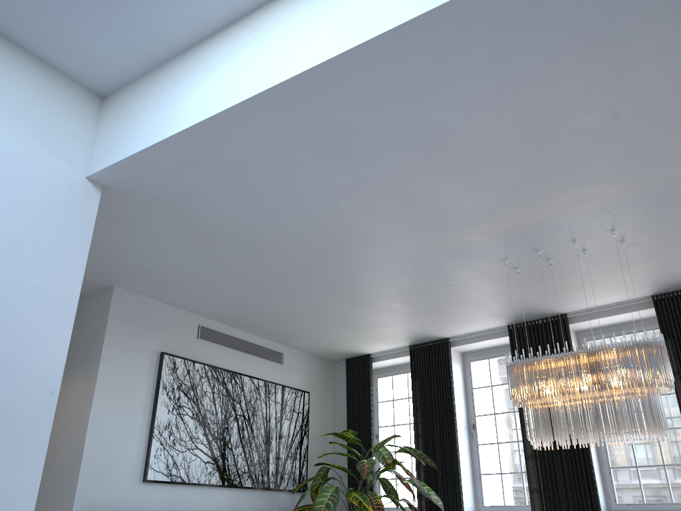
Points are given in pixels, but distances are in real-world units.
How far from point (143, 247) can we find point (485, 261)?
10.1 feet

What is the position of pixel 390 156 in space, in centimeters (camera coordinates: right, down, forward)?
(33, -49, 388)

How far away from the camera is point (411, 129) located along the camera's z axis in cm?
361

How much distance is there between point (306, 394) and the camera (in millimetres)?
8105

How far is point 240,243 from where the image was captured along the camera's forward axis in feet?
16.7

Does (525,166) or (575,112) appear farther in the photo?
(525,166)

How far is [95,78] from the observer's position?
167 inches

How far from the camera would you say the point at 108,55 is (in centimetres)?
403

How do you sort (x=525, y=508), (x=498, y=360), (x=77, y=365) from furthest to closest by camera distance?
1. (x=498, y=360)
2. (x=525, y=508)
3. (x=77, y=365)

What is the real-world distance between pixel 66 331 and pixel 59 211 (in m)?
0.79

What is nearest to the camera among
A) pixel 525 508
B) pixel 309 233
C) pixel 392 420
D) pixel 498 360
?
pixel 309 233

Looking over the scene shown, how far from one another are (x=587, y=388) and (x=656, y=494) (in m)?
2.18

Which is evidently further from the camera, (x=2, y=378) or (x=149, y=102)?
(x=149, y=102)

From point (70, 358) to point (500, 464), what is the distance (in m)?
5.02

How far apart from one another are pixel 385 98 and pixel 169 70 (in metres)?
1.60

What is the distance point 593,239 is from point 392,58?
287cm

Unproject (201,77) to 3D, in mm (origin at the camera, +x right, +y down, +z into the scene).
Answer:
(-882, -977, 3732)

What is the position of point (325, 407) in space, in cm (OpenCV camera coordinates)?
(-21, 252, 846)

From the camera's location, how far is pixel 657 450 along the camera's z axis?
20.0 ft

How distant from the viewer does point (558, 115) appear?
348 centimetres

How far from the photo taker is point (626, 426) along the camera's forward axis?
14.0 ft

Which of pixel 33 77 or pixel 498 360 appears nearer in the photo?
pixel 33 77

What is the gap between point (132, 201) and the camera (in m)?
4.44
